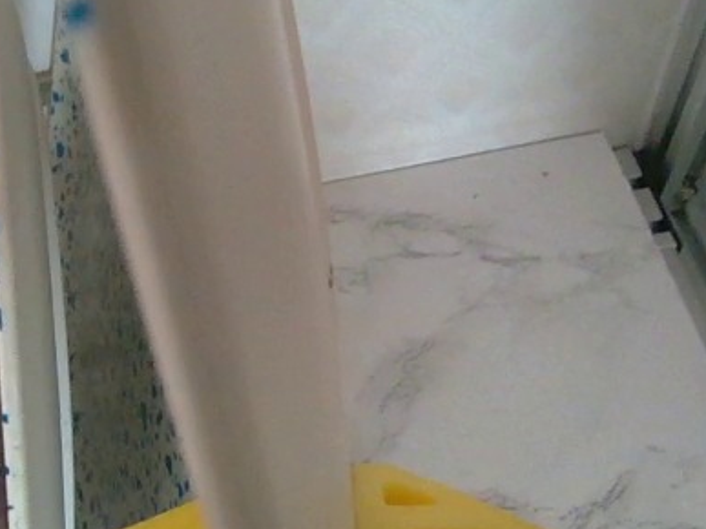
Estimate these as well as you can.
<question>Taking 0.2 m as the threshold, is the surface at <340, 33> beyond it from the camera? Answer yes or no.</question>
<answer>Yes</answer>
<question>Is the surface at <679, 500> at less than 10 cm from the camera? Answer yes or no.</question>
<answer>No</answer>
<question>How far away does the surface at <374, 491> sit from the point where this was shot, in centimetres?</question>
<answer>About 8.4 cm.</answer>
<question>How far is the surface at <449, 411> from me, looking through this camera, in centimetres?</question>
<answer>Looks like 33.3 cm.</answer>
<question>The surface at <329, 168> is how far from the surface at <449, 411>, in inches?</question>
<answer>5.8 in</answer>
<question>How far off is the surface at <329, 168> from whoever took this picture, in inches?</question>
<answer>Looks like 15.7 in.</answer>
